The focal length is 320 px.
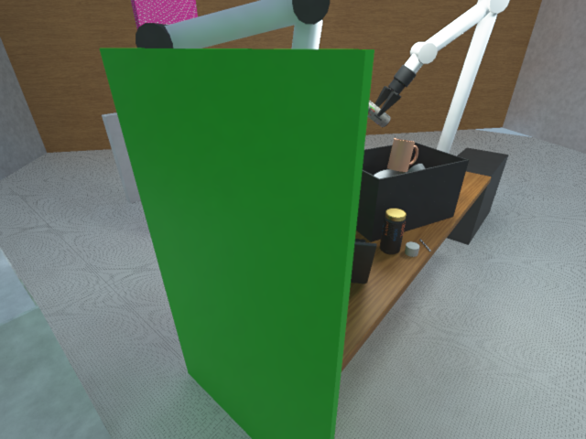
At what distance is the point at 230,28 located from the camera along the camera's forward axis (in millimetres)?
951

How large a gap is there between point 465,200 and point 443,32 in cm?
64.2

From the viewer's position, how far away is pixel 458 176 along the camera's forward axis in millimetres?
1077

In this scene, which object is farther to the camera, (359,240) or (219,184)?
(359,240)

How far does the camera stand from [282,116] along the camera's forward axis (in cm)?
44.2

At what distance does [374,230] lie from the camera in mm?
1011

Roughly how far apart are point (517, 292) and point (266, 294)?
1.658 metres

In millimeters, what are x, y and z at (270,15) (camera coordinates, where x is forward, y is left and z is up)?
(928, 66, 603)

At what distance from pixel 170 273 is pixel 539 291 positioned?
6.143ft

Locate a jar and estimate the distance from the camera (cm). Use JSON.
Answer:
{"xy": [393, 231], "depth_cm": 92.2}

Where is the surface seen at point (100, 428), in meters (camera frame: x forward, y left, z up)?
(1.032, 0.631, -0.685)

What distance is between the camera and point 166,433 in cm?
110.0

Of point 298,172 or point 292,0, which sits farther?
point 292,0

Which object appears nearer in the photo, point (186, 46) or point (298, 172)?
point (298, 172)

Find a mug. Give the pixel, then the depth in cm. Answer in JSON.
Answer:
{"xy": [402, 155], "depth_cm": 112.9}

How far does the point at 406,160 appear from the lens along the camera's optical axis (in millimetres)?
1137

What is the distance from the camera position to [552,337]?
4.723 feet

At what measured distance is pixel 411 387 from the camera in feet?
4.058

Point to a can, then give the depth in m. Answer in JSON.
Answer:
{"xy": [374, 115], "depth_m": 1.277}

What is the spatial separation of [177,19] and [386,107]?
3.899ft
